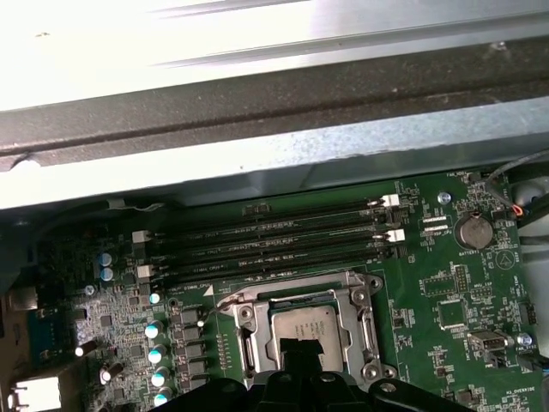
**Pick the farther one: the spot at pixel 346,173 or the cpu.**
cpu

